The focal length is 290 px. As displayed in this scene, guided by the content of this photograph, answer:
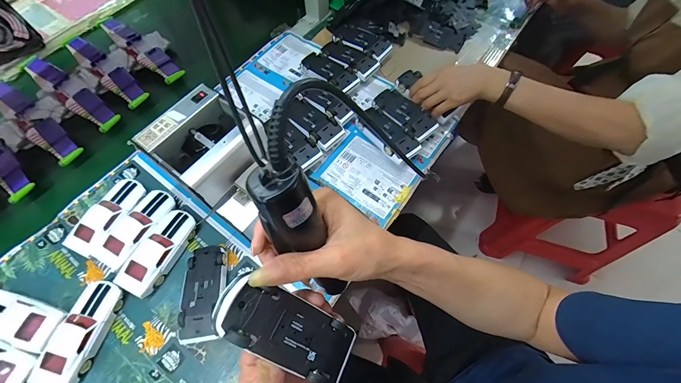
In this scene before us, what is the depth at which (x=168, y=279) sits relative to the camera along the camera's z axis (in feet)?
1.455

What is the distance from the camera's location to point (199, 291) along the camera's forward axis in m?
0.404

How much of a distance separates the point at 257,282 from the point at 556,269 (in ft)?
4.074

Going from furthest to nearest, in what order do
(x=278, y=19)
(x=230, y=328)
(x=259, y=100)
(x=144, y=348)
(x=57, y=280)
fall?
(x=278, y=19) > (x=259, y=100) > (x=57, y=280) > (x=144, y=348) > (x=230, y=328)

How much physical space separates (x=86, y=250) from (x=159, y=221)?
0.351ft

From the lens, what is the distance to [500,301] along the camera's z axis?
0.327 metres

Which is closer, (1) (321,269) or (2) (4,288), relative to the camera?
(1) (321,269)

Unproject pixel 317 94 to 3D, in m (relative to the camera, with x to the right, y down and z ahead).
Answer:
(-0.044, -0.186, 0.565)

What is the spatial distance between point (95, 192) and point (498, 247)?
125.3 centimetres

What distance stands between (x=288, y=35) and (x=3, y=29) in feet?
1.953

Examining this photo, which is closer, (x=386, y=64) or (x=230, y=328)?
(x=230, y=328)

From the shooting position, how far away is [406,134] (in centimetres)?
51.0

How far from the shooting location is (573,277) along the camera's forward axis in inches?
42.93

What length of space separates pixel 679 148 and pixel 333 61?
1.860ft

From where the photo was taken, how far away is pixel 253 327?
0.227 meters

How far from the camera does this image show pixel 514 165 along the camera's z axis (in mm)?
736

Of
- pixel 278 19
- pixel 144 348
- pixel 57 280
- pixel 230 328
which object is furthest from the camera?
pixel 278 19

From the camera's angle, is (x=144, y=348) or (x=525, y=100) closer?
(x=144, y=348)

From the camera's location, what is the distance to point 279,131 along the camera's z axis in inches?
6.67

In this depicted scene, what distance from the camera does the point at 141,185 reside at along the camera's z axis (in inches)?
19.53

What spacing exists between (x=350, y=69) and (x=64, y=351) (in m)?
0.614

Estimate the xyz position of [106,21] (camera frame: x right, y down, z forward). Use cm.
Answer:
(-56.1, -40.7, 70.7)

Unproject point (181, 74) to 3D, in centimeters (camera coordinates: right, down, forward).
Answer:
(-32.9, -24.2, 60.9)
